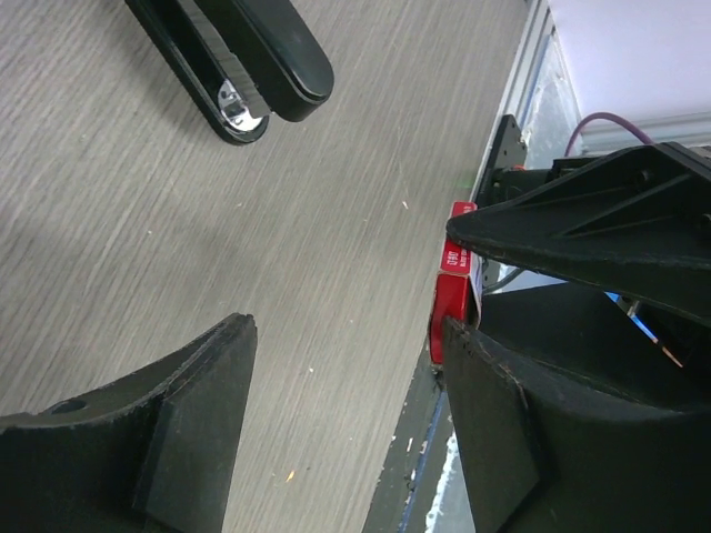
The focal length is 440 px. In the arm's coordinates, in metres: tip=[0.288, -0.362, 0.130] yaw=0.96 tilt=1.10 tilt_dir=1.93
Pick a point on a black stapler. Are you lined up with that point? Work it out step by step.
Black stapler: pixel (248, 58)
Spot straight below the gripper: (183, 295)
Gap right in the image ≈ 0.004 m
Gap up in the image ≈ 0.106 m
Image right, in the arm's axes = (cos(yaw), sin(yaw)) = (cos(0.96), sin(0.96)) = (0.574, 0.819)
Image up, in the arm's axes = (-sin(yaw), cos(yaw)) = (-0.819, 0.574)
Move = gap right * image right + gap up * image up = 0.004 * (0.574, 0.819) + 0.106 * (-0.819, 0.574) = (-0.085, 0.064) m
Target = tip + move = (0.288, -0.362) + (-0.085, 0.064) = (0.203, -0.298) m
Length of the move = sqrt((-0.085)^2 + 0.064^2) = 0.106 m
Lined up (within 0.02 m)? 0.106 >= 0.02, so no
